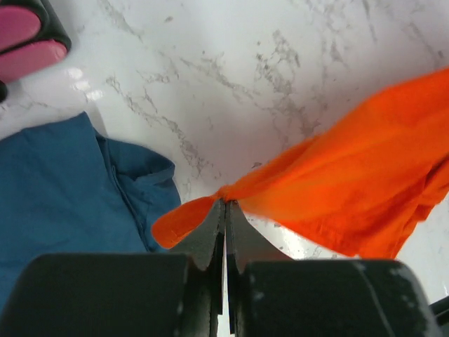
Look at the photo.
1. Looking at the gripper, is the orange cloth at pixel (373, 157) off to its left or its right? Format: JSON
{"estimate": "right"}
2. How far does the hand have to reach forward to get level with the orange cloth? Use cm. Format: JSON
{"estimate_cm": 9.7}
